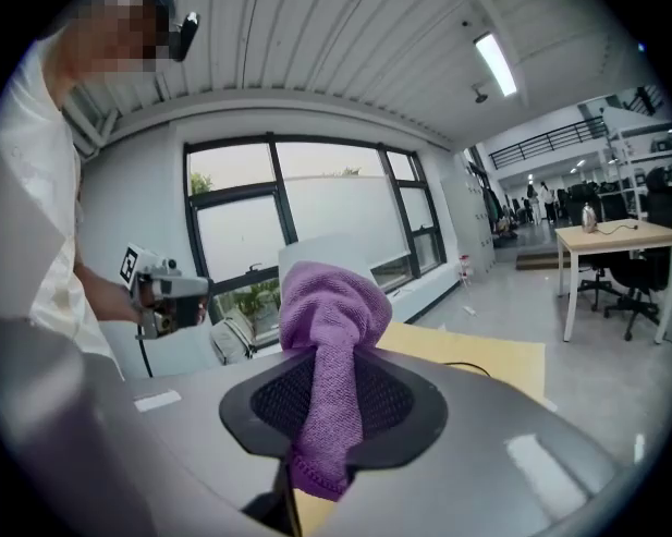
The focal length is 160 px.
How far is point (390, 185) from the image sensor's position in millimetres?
2267

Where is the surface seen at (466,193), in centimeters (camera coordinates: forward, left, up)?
(204.3, -204.8, 117.3)

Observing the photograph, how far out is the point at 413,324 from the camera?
1.895 meters

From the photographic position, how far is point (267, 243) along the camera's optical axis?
151.6 cm

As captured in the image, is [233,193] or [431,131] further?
[431,131]

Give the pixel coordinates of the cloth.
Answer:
(330, 351)

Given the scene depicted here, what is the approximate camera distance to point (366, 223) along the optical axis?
2.057 metres

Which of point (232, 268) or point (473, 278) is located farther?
point (473, 278)

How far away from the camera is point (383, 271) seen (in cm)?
221.9

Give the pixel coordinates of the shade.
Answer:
(317, 254)

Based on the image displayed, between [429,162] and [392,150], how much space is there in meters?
0.731

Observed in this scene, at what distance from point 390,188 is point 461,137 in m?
2.471

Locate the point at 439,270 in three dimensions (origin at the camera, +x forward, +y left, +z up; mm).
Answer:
(2388, -1656, -38)

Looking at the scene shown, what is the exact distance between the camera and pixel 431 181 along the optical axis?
2.506 metres

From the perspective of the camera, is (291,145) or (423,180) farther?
(423,180)

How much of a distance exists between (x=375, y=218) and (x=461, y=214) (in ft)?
5.023

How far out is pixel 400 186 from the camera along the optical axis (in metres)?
2.299

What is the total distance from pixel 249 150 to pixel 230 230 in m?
0.935

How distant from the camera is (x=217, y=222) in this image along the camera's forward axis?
1.307 m
